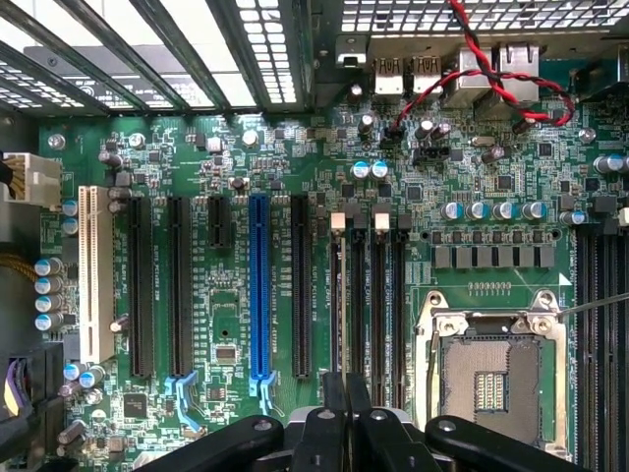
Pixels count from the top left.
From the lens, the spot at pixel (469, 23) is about 15.3 centimeters away.
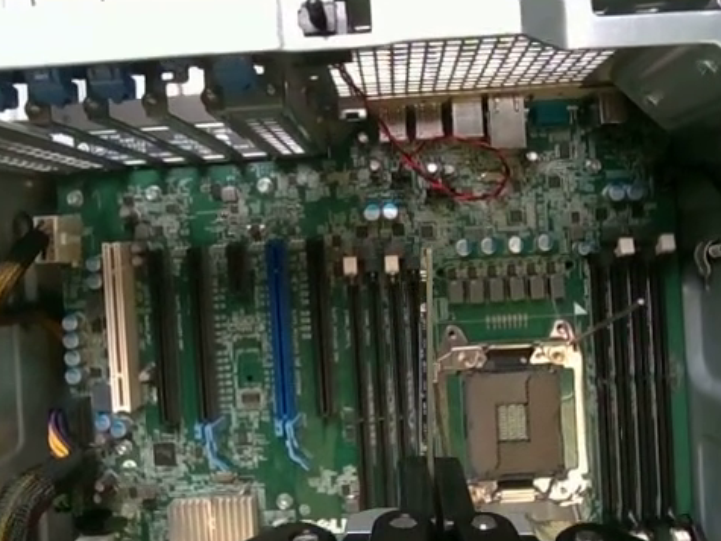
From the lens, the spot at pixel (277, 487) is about 31.8 centimeters away.
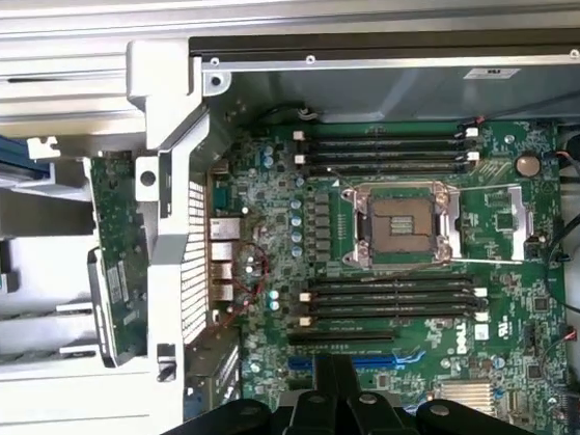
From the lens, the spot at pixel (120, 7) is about 39.2 centimeters away.
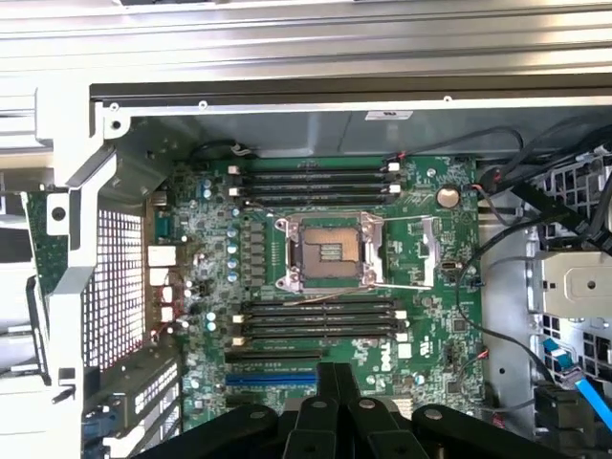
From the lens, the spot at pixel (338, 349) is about 35.5 centimeters away.
